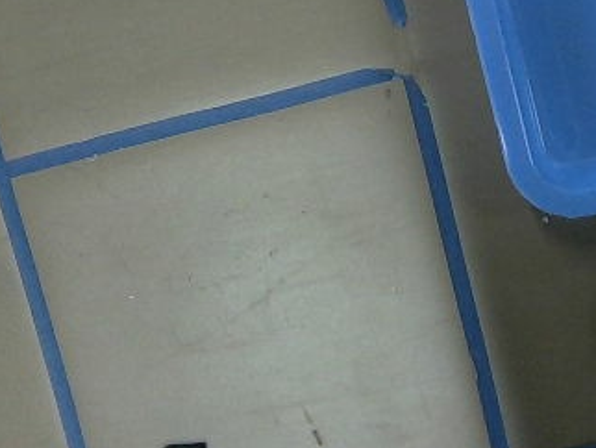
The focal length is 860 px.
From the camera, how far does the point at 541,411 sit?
50.0 centimetres

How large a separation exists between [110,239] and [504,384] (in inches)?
9.65

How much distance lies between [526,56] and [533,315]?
5.90 inches

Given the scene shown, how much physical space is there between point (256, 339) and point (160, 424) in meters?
0.078

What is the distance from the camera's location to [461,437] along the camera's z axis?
0.511m

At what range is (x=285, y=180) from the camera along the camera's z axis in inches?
19.69

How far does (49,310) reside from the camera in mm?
536

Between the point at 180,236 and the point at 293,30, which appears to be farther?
the point at 180,236

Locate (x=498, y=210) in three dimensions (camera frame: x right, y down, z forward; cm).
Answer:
(11.5, -0.7, 48.3)

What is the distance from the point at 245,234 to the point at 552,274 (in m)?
0.180

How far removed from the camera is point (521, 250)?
48.5cm

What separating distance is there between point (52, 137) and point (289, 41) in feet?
0.489

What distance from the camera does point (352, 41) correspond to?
1.575 ft

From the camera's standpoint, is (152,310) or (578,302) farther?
(152,310)

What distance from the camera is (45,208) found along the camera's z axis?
20.66 inches

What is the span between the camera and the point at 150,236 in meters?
0.518

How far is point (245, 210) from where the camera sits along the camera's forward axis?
0.507 m

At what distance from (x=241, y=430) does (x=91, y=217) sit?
0.153 m

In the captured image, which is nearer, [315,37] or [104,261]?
[315,37]

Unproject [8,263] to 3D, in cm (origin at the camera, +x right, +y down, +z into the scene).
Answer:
(-16.8, 2.2, 53.4)

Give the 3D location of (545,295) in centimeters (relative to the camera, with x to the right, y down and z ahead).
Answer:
(14.2, 4.2, 48.7)
